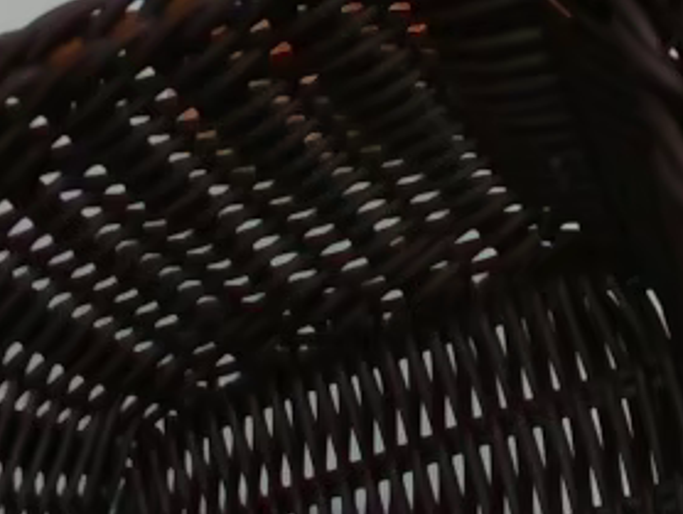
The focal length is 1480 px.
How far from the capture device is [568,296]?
0.36 m

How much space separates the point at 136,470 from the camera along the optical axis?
1.265 ft

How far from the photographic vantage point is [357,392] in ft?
1.24

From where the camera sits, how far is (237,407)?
15.23 inches

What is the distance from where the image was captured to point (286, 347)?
384 millimetres

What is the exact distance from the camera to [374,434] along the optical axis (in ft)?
1.22

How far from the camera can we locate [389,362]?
37.5 cm

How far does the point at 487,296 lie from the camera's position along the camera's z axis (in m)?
0.37
